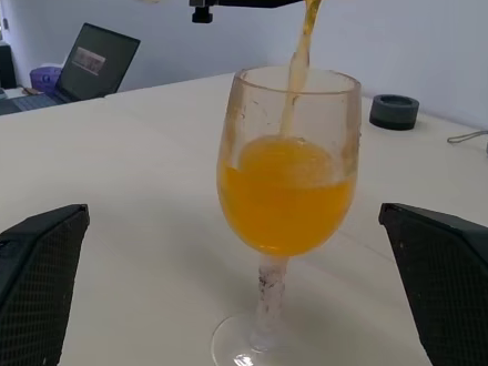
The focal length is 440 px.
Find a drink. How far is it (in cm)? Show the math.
Position in the image: (286, 193)
Endpoints: (220, 196), (352, 196)
Apparent size = 352 - 220 = 132 px
True size: about 6.6 cm
Distance = focal length * true size / apparent size = 440 * 6.6 / 132 = 22.0 cm
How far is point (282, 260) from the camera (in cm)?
24.1
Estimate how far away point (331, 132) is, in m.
0.197
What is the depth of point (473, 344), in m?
0.070
